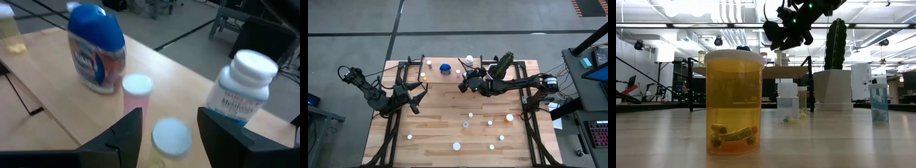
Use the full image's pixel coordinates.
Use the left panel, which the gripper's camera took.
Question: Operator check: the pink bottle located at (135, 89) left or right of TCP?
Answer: left

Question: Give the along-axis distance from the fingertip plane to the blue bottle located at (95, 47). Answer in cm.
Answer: 6.6 centimeters

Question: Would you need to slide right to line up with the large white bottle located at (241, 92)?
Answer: yes

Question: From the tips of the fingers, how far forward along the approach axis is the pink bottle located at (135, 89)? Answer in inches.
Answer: 1.1 inches

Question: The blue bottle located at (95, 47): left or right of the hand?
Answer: left

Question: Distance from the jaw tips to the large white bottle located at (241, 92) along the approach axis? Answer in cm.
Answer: 4.9 centimeters

